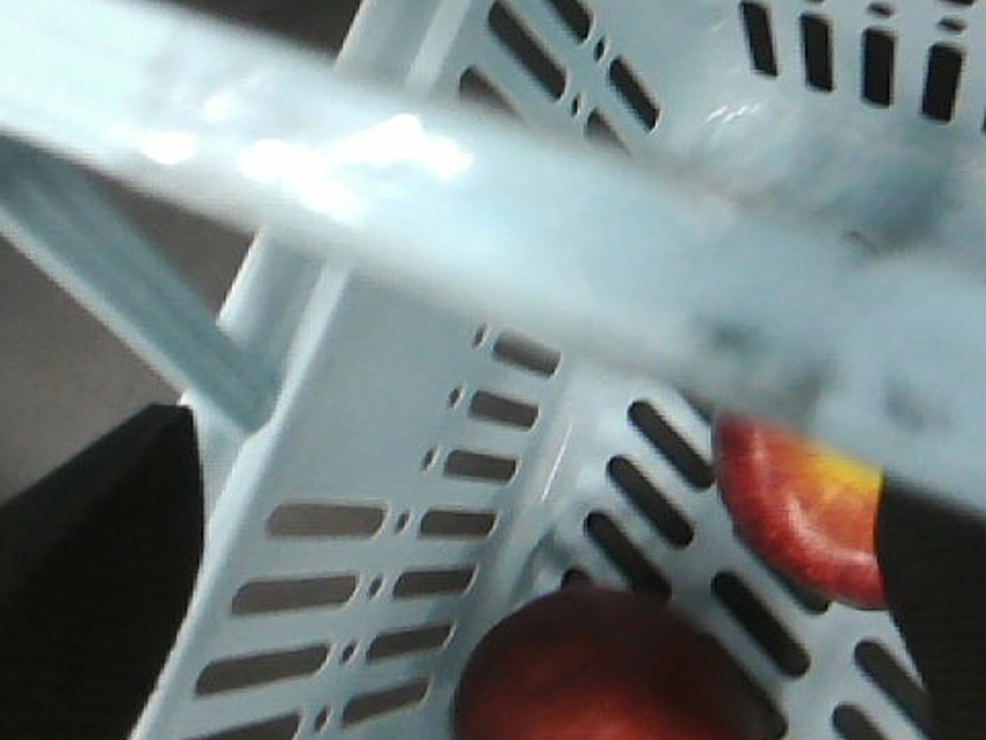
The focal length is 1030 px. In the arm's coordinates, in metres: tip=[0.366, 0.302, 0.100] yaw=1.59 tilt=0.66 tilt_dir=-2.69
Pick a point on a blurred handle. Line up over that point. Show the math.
Blurred handle: pixel (506, 280)
Where the gripper would land: (714, 476)
Gap right in the picture ~ 0.010 m (measured in the arm's xy plane; from this camera angle, the point appears left of the landing spot)
Gap up in the picture ~ 0.016 m
Picture right, in the arm's axes = (cos(yaw), sin(yaw)) = (cos(1.59), sin(1.59)) = (-0.019, 1.000)
Picture up, in the arm's axes = (-sin(yaw), cos(yaw)) = (-1.000, -0.019)
Move = gap right * picture right + gap up * picture up = 0.010 * (-0.019, 1.000) + 0.016 * (-1.000, -0.019) = (-0.016, 0.010) m
New position = tip + move = (0.366, 0.302) + (-0.016, 0.010) = (0.350, 0.312) m
Distance to move = sqrt((-0.016)**2 + 0.010**2) = 0.019 m
Already lined up (within 0.02 m)? 0.019 < 0.02, so yes
